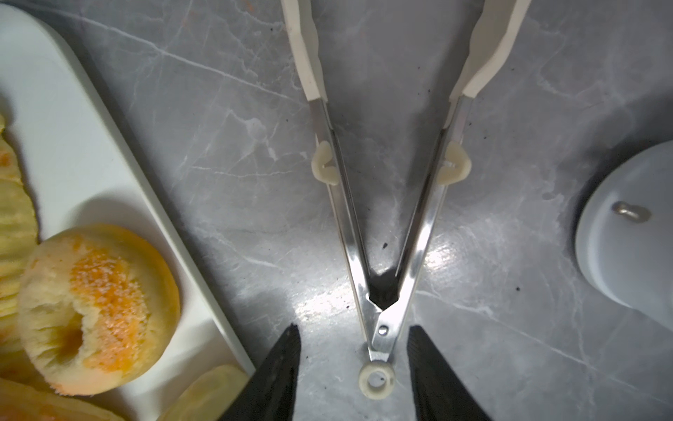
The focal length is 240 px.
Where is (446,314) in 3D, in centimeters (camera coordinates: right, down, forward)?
(6.0, 6.6, 15.1)

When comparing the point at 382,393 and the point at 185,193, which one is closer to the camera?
the point at 382,393

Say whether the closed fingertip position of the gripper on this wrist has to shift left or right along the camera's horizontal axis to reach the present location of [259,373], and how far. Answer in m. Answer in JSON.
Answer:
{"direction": "left", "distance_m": 0.025}

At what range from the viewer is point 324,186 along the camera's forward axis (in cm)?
14.1

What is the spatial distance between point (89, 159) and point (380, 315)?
0.643 ft

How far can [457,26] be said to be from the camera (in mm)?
122

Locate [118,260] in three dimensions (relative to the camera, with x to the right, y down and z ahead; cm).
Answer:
(-12.4, 2.8, 12.4)

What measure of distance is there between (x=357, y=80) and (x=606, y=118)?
13.4 centimetres

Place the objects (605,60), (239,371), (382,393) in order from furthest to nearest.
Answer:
(239,371), (605,60), (382,393)

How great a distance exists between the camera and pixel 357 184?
0.457ft

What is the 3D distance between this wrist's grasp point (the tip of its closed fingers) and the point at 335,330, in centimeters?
7.2

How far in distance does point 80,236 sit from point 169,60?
0.331 feet

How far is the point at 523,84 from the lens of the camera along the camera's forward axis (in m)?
0.124

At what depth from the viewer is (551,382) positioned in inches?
6.13

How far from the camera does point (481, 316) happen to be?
150mm

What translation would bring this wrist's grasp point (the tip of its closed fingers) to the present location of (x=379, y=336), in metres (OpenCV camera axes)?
(0.017, 0.024, 0.045)

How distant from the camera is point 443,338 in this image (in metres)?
0.154

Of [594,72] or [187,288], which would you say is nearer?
[594,72]

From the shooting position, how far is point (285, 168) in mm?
141

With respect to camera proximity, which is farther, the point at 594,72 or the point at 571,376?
the point at 571,376

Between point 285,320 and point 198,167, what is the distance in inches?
4.26

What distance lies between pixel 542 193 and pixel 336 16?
5.70 inches

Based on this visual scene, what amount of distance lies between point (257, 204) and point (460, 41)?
14.1cm

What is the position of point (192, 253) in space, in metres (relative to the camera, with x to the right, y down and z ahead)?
(-0.105, 0.031, 0.154)

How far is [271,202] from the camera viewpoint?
14.5 cm

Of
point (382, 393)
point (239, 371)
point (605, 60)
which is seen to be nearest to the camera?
point (382, 393)

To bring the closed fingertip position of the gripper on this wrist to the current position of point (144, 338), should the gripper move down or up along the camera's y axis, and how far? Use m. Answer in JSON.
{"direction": "down", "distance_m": 0.019}
